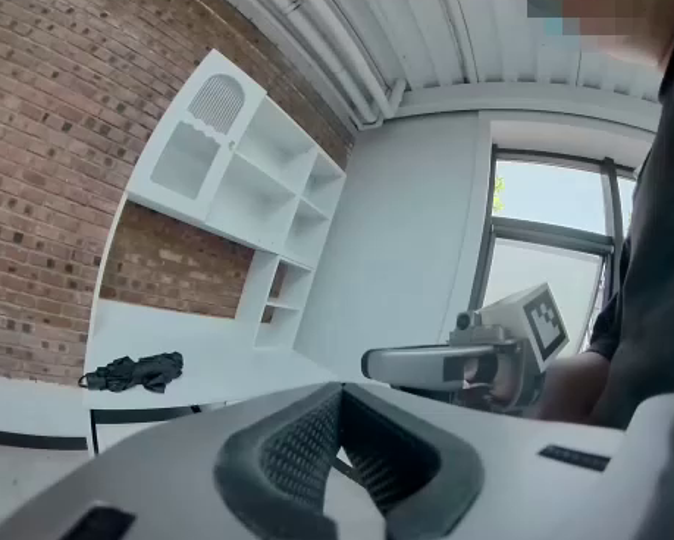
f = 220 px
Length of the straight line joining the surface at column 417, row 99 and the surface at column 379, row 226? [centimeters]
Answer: 119.6 cm
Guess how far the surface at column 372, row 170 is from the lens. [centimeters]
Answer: 174.8 cm
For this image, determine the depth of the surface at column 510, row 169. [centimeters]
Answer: 142.1 cm
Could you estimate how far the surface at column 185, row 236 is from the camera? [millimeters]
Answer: 998 mm
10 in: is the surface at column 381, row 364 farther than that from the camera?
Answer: no
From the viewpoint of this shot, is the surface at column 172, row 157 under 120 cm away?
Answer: yes
